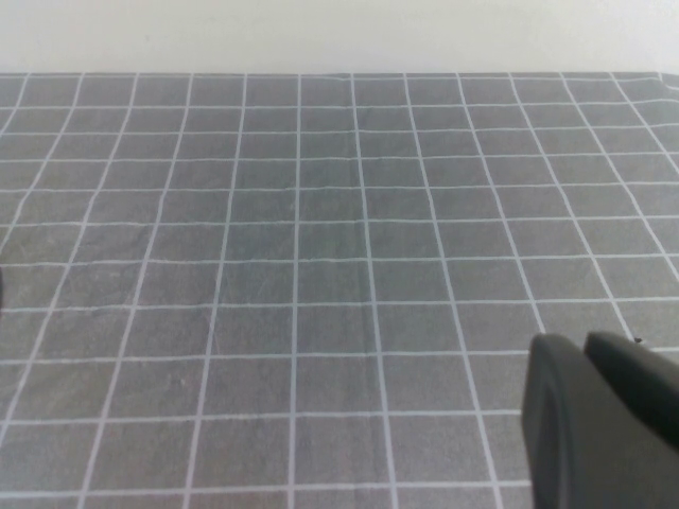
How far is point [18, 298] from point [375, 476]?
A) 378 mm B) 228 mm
B) 228 mm

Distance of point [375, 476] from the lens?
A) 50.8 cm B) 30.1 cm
B) 30.1 cm

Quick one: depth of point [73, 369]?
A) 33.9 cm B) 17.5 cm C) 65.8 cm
A) 33.9 cm

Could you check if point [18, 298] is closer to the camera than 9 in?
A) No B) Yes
A) No

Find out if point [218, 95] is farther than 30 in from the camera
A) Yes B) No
B) No

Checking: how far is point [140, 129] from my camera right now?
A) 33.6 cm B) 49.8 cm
B) 49.8 cm

